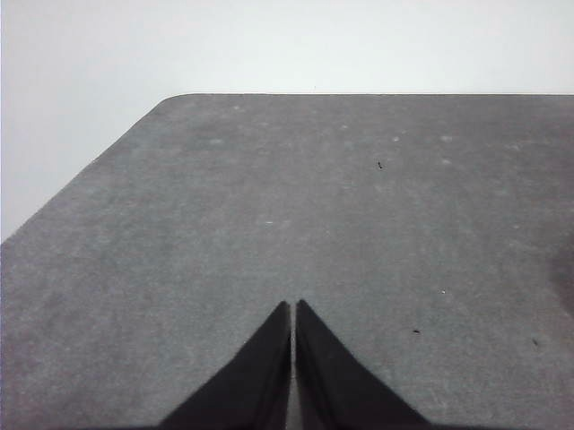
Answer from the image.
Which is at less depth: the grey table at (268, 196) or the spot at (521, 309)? the spot at (521, 309)
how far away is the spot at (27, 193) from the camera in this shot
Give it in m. approximately 0.813 meters
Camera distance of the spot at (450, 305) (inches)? approximately 11.1 inches
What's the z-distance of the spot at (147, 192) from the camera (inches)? approximately 16.7 inches
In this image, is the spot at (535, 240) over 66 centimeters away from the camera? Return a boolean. false
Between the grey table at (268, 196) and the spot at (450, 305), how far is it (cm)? approximately 20.4 centimeters
